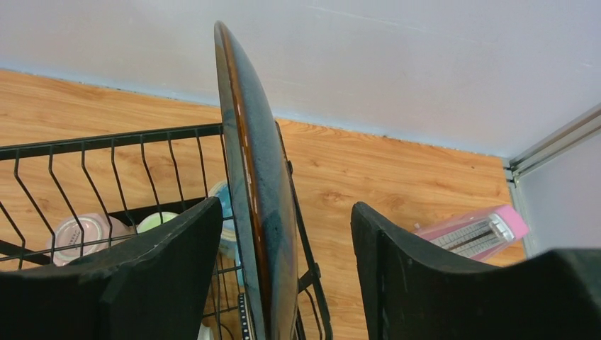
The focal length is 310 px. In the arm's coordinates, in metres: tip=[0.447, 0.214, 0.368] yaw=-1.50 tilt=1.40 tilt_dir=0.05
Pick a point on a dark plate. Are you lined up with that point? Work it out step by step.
Dark plate: at (255, 162)
Where the gripper would land if lowered straight down: (263, 297)
Error right in the image ≈ -0.014 m
Error up in the image ≈ -0.005 m (as if seen from straight overhead; perspective puts the point's pixel above the landing spot)
Image right, in the arm's axes = (cos(yaw), sin(yaw)) = (cos(-1.50), sin(-1.50)) = (0.071, -0.997)
Image up, in the arm's axes = (-sin(yaw), cos(yaw)) = (0.997, 0.071)
Move = error right × image right + error up × image up = -0.014 × (0.071, -0.997) + (-0.005) × (0.997, 0.071) = (-0.006, 0.014) m
Target = tip + move = (0.447, 0.214) + (-0.006, 0.014) = (0.441, 0.228) m
Distance to move = √((-0.006)² + 0.014²) = 0.015 m
Lined up (within 0.02 m)? 0.015 < 0.02, so yes
